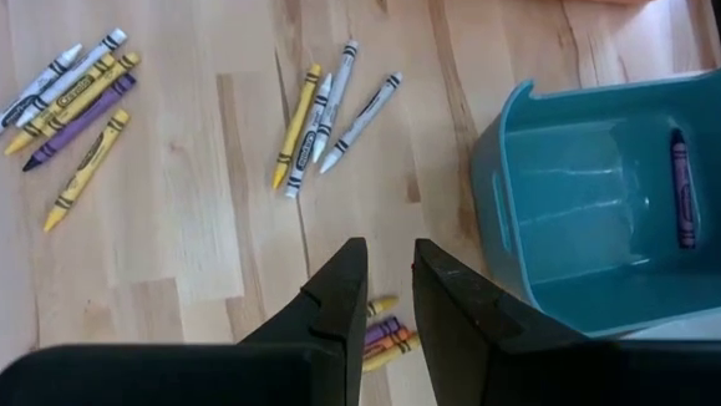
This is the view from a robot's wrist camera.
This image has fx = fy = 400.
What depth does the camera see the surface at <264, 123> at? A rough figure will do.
~28 cm
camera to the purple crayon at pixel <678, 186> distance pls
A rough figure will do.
~31 cm
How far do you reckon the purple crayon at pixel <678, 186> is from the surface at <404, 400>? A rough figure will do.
~26 cm
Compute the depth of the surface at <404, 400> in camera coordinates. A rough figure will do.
~28 cm
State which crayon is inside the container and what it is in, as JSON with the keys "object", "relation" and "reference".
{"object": "purple crayon", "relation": "in", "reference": "teal bin"}
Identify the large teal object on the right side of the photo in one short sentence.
It is an open plastic bin.
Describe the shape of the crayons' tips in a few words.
Tapered, cone-like
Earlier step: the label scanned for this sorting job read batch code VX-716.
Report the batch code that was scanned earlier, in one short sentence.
The batch code scanned earlier was VX-716.
